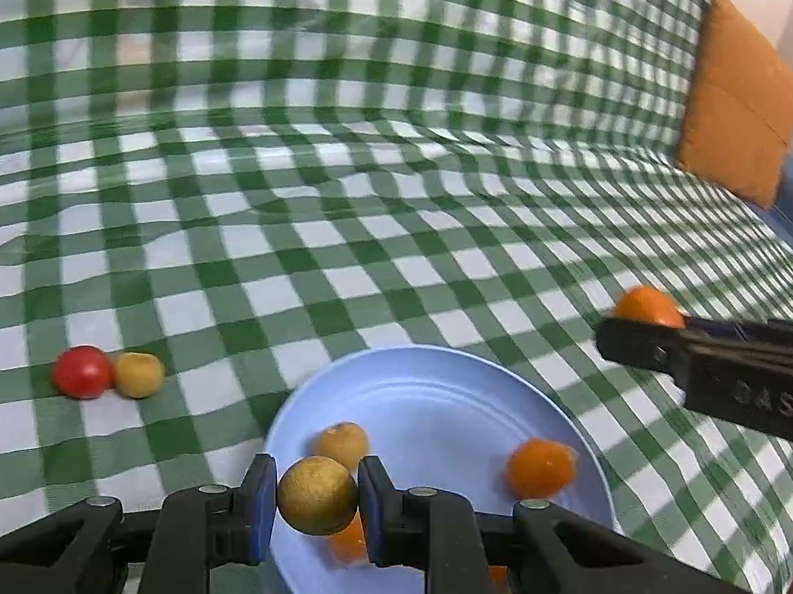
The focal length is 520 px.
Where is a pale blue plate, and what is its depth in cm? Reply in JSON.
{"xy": [443, 417], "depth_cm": 30.2}
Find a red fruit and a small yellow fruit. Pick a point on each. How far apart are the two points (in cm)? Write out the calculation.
Red fruit: at (82, 372), depth ≈ 26.2 cm
Small yellow fruit: at (139, 372), depth ≈ 27.3 cm
Gap across the image ≈ 3.1 cm
Depth gap = 27.3 - 26.2 = 1.1 cm
Distance = √(gap across the image² + depth gap²) = √(3.1² + 1.1²) = 3.3 cm
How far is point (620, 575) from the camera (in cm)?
6.3
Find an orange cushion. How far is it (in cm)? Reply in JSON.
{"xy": [735, 147], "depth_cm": 81.4}
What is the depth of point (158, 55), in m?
0.426
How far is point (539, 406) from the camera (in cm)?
30.0
